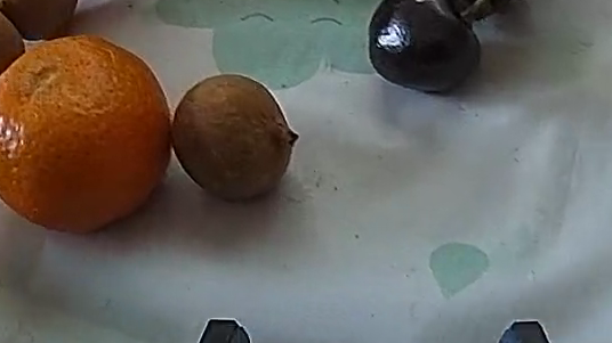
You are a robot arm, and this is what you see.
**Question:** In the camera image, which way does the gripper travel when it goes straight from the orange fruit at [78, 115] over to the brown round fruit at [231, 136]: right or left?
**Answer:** right

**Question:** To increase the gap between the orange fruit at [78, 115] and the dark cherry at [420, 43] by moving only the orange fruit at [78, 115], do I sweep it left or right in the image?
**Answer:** left

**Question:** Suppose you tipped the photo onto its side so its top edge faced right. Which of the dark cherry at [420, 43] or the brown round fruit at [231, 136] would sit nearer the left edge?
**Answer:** the brown round fruit

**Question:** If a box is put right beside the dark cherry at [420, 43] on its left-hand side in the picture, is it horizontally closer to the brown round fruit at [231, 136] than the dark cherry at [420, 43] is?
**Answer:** yes

